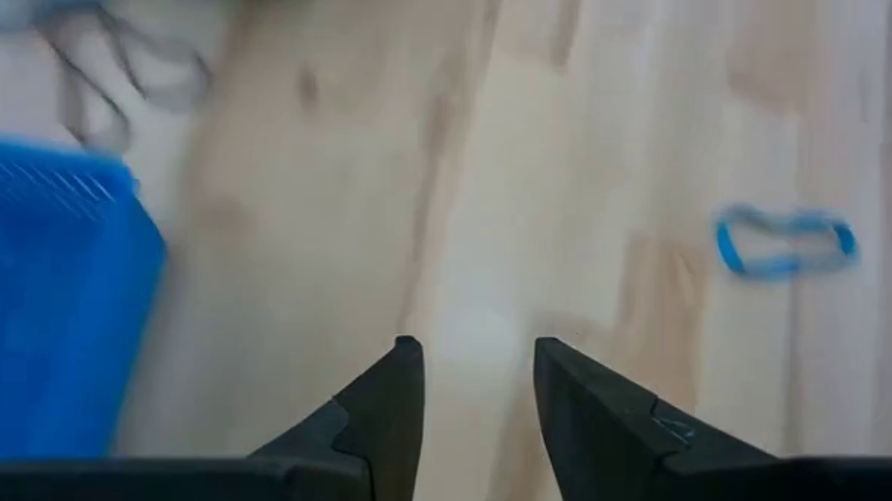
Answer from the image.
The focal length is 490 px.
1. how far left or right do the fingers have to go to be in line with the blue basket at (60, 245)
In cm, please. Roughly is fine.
left: 18 centimetres
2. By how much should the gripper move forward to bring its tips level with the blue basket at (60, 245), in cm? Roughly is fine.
around 11 centimetres
